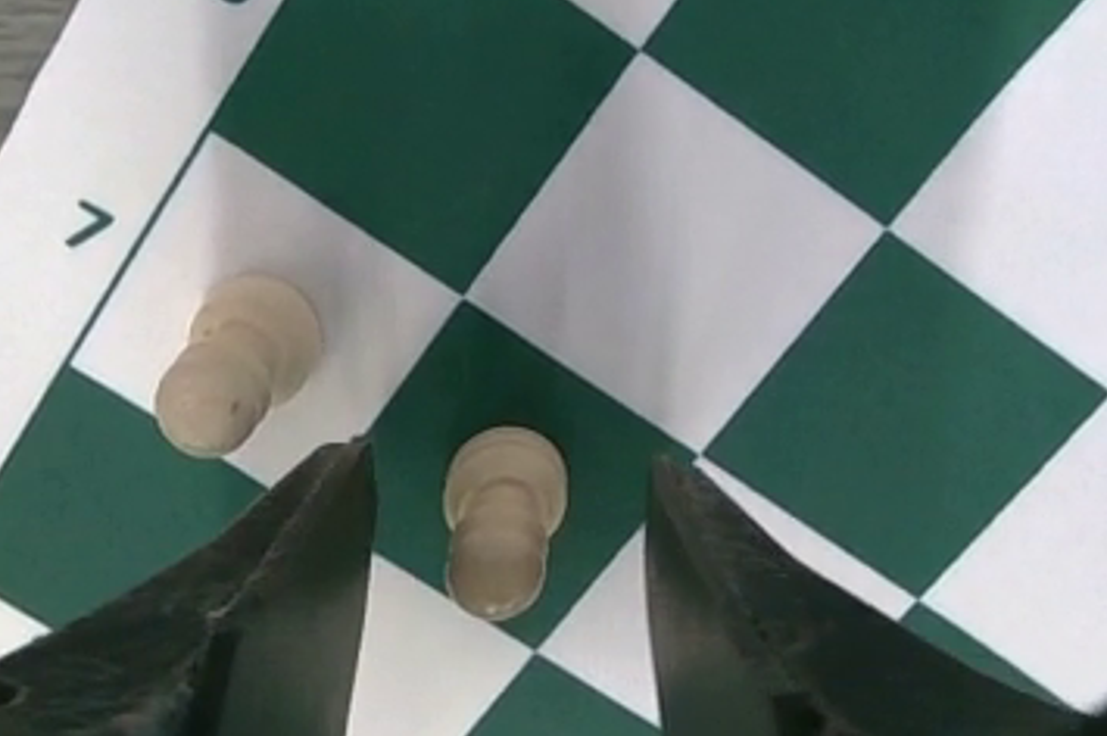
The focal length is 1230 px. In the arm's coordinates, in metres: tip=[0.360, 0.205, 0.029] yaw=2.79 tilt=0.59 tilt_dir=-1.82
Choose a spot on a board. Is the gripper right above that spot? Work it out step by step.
Board: pixel (899, 63)
Spot straight below the gripper: (502, 488)
Gap right in the image ≈ 0.044 m
Gap up in the image ≈ 0.050 m
Image right, in the arm's axes = (cos(yaw), sin(yaw)) = (cos(2.79), sin(2.79)) = (-0.939, 0.344)
Image up, in the arm's axes = (-sin(yaw), cos(yaw)) = (-0.344, -0.939)
Move = gap right × image right + gap up × image up = 0.044 × (-0.939, 0.344) + 0.050 × (-0.344, -0.939) = (-0.059, -0.032) m
Target = tip + move = (0.360, 0.205) + (-0.059, -0.032) = (0.301, 0.173) m
Length of the move = √((-0.059)² + (-0.032)²) = 0.067 m
Lined up (within 0.02 m)? 0.067 ≥ 0.02, so no
